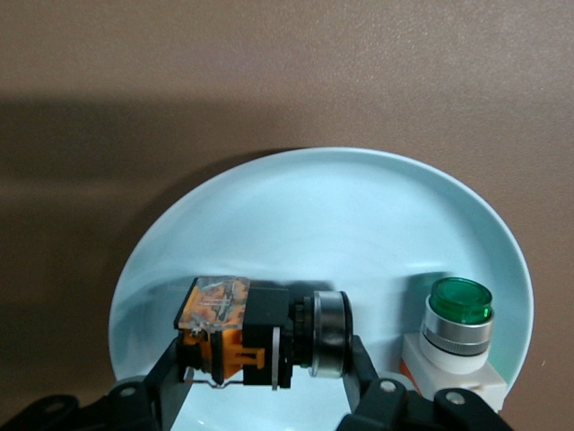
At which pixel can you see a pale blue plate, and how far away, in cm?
x=313, y=215, 14.8 cm
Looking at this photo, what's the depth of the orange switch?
Roughly 12.8 cm from the viewpoint.
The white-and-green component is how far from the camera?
It's about 14.1 cm away.
